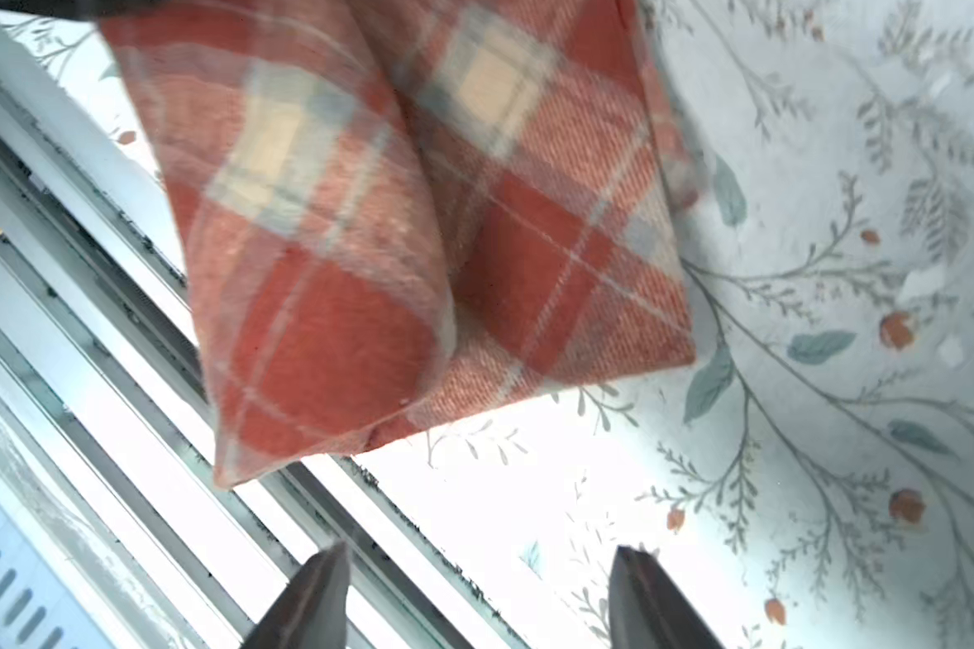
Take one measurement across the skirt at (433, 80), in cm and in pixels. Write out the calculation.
Real size ~ 17.7 cm
Endpoints: (156, 152), (640, 27)
Apparent size = sqrt((640 - 156)**2 + (152 - 27)**2) = 500 px
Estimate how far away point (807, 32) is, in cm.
21.5
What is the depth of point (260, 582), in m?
0.225
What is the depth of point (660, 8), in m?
0.222
